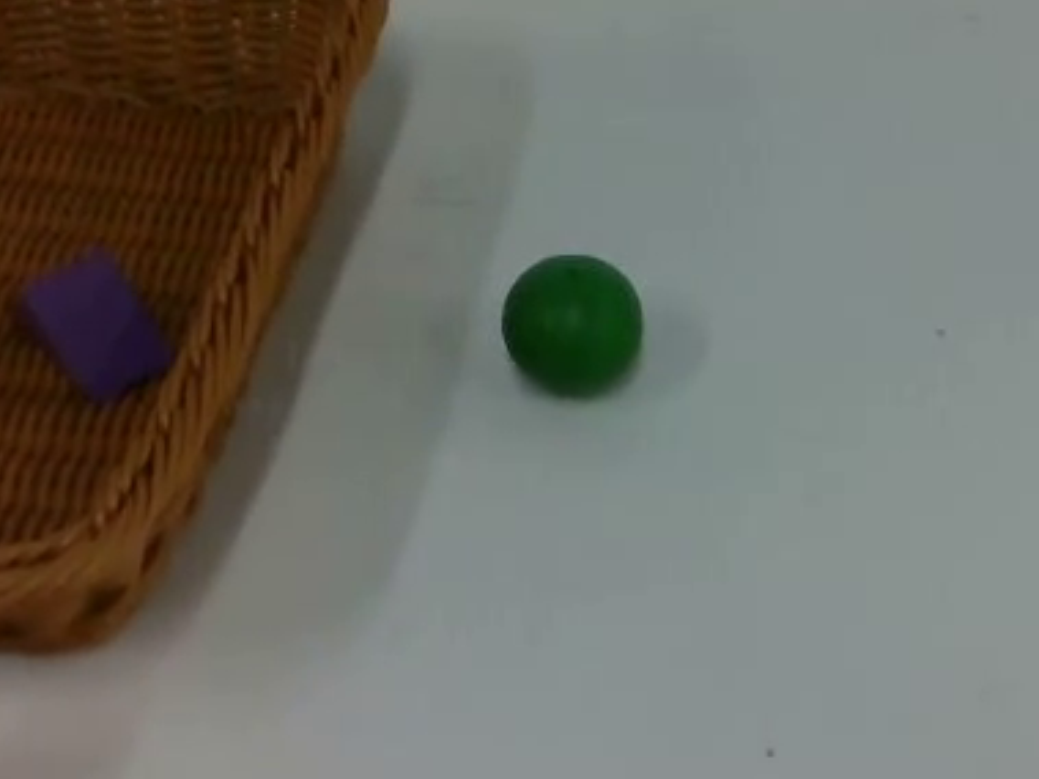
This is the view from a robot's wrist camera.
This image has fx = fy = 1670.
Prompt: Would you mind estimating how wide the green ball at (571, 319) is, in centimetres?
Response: I'd say 4.4 centimetres.

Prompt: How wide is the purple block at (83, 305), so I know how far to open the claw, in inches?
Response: I'd estimate 1.2 inches.

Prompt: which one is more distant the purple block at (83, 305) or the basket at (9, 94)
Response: My answer is the basket.

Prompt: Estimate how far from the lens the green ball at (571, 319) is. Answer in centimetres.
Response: Close to 51.1 centimetres.

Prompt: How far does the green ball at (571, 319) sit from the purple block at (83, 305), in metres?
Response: roughly 0.150 metres

